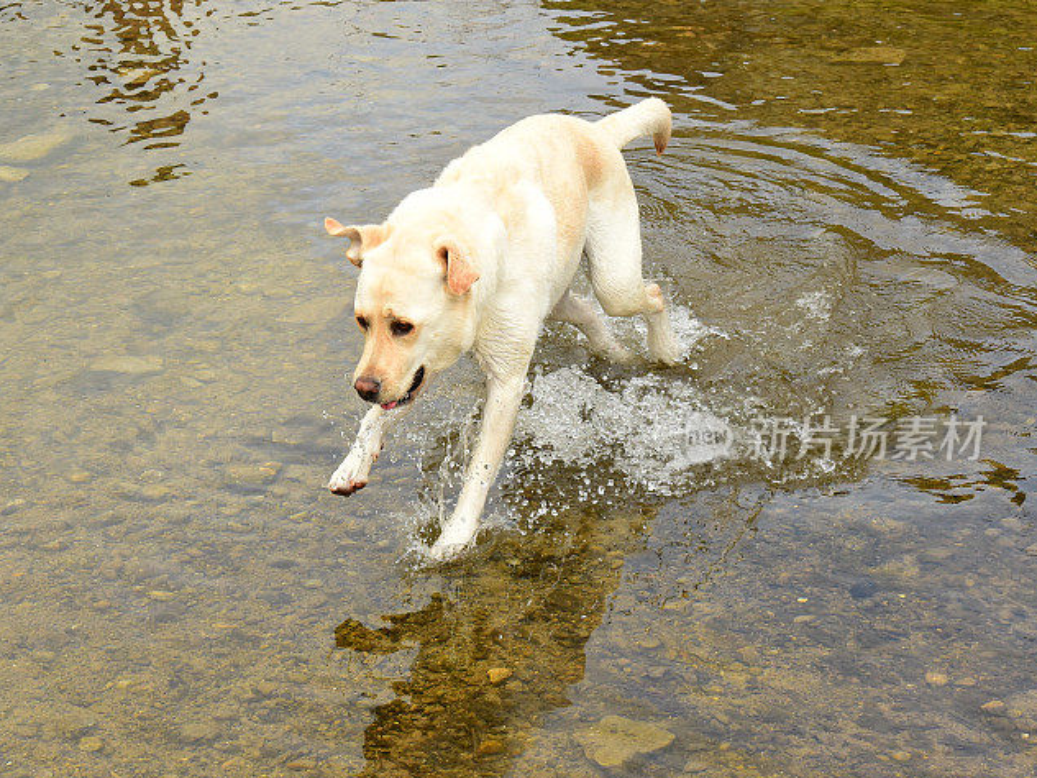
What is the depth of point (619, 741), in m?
3.850
